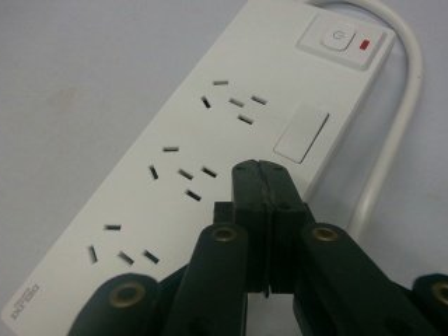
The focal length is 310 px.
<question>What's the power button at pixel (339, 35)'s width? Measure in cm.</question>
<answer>1.3 centimeters</answer>
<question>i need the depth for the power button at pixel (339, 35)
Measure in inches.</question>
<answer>6.1 inches</answer>
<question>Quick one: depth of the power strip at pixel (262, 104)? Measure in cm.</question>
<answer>15.0 centimeters</answer>
